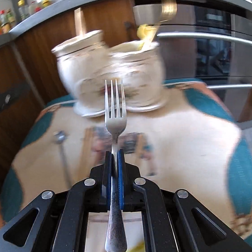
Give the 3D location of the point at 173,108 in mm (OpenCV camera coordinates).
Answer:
(91, -33, 248)

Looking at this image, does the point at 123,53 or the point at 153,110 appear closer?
the point at 123,53

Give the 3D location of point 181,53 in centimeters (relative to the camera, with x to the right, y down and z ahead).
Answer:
(20.3, -25.5, 41.7)

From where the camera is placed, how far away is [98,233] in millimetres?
120

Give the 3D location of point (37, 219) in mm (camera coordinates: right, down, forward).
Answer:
(-40, 45, 43)

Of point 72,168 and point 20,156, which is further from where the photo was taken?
point 20,156

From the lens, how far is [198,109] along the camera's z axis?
0.766ft

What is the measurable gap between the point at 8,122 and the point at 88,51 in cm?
40.3

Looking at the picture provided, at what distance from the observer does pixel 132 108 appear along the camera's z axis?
0.779ft

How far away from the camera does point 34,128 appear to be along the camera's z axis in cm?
27.7

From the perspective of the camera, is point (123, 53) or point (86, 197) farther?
point (123, 53)

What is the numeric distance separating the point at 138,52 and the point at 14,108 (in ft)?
1.560

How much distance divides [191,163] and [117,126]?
0.361ft

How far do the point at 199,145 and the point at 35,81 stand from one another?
2.014ft

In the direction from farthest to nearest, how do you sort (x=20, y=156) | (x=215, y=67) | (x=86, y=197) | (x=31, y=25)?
(x=215, y=67), (x=31, y=25), (x=20, y=156), (x=86, y=197)

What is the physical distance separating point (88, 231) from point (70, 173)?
0.303 ft

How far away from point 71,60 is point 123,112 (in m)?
0.111

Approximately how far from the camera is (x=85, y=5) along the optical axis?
0.291 meters

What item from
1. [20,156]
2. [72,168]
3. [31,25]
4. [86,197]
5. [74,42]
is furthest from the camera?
[31,25]

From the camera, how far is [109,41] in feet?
1.281

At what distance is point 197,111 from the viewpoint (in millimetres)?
231

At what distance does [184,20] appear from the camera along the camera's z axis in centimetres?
32.7

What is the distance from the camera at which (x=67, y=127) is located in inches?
10.32
